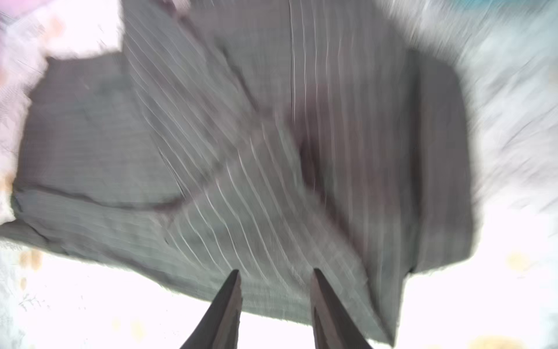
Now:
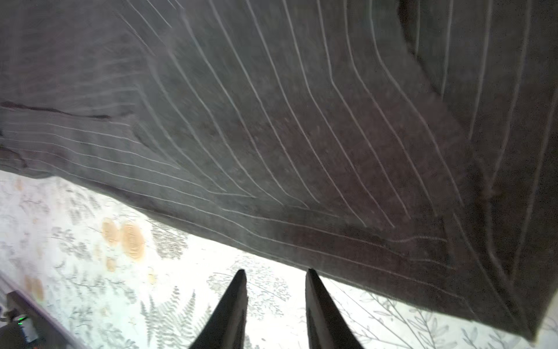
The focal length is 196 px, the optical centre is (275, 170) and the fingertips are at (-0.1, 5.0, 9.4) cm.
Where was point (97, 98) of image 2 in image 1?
[125, 194]
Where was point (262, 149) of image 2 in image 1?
[240, 251]
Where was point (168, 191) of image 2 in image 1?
[178, 269]
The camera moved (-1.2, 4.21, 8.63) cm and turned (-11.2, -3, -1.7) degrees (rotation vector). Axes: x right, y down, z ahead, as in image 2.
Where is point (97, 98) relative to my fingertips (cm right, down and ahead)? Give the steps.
Same point in image 1: (125, 194)
Lens distortion: small, but non-square pixels can throw off triangulation
Estimated depth ≈ 20.3 cm
Right of the camera ≈ -18.6 cm
Down from the camera ≈ -7.0 cm
Offset = (right, down, depth) − fingertips = (-18.6, -7.0, 20.3) − (-0.1, 5.0, 9.4) = (-18.5, -12.0, 10.9) cm
Is that point where the fingertips would close? no
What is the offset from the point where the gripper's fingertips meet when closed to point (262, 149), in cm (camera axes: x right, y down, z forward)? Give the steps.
Same point in image 1: (240, 251)
Lens distortion: small, but non-square pixels can throw off triangulation
Estimated depth ≈ 10.1 cm
Right of the camera = (x − centre x) × depth / focal length = (262 − 275) × 10.1 / 196 = -0.7 cm
Down from the camera = (y − centre y) × depth / focal length = (149 − 170) × 10.1 / 196 = -1.1 cm
Offset = (right, down, depth) − fingertips = (-0.7, -1.1, 10.1) − (-0.1, 5.0, 9.4) = (-0.6, -6.1, 0.7) cm
Is that point where the fingertips would close? no
